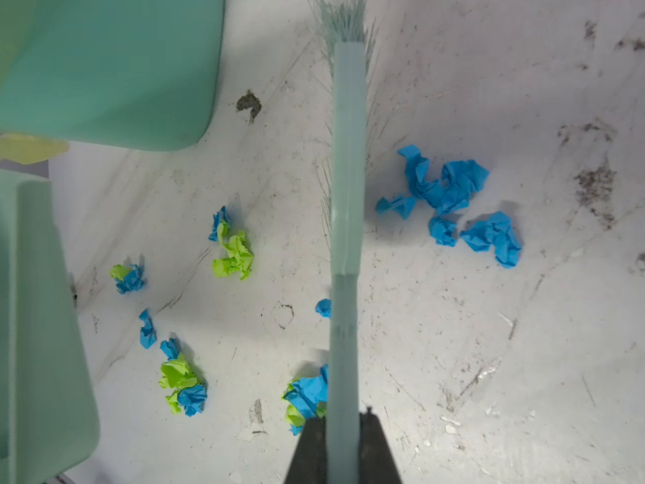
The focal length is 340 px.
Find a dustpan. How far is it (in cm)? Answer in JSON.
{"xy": [37, 394], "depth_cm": 12.3}
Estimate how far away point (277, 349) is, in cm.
27.8
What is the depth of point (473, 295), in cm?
19.1
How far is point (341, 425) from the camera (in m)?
0.082
